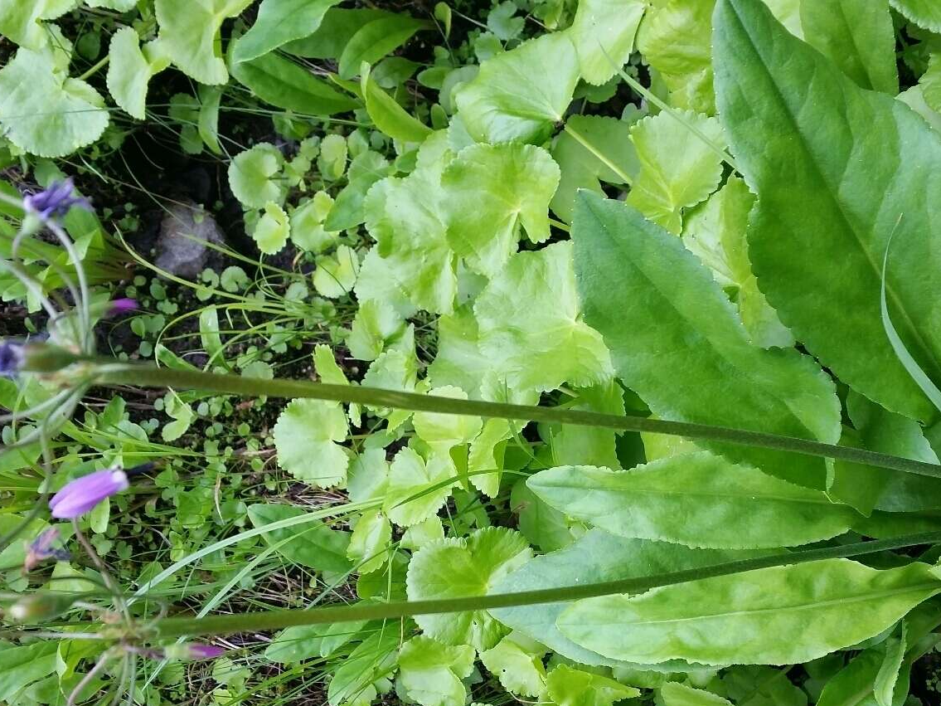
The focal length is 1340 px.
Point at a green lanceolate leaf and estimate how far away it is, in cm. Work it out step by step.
Position in the image: (749, 615)
Edges: (559, 631), (939, 587)
Span in the image = sqrt((939 - 559)**2 + (631 - 587)**2) = 383 px
Physical span ~ 9.9 cm
Distance = focal length * physical span / span in the image = 1340 * 9.9 / 383 = 34.6 cm
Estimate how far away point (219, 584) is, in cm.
50.7
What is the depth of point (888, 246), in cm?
34.3
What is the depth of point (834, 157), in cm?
33.4
